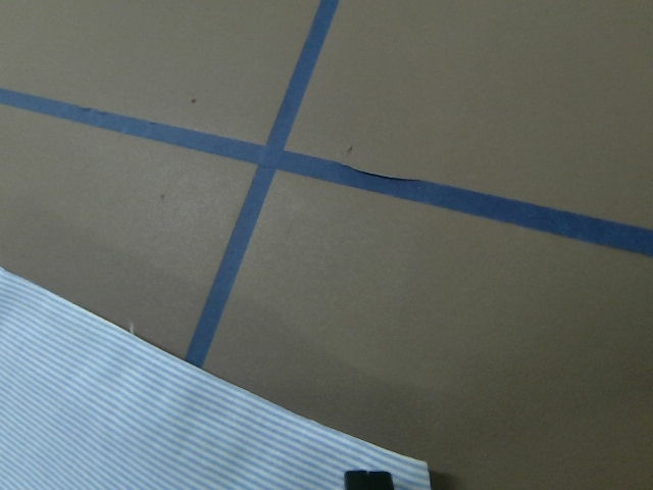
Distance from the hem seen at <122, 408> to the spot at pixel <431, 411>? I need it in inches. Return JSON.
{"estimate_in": 5.4}
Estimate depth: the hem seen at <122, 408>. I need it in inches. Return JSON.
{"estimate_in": 8.4}
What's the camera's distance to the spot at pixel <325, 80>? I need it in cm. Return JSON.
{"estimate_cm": 23.0}
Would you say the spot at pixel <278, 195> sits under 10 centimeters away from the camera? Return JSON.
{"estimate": false}
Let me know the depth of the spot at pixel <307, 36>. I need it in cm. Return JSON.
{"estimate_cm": 24.1}
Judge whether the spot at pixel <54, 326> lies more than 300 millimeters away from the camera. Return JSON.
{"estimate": false}
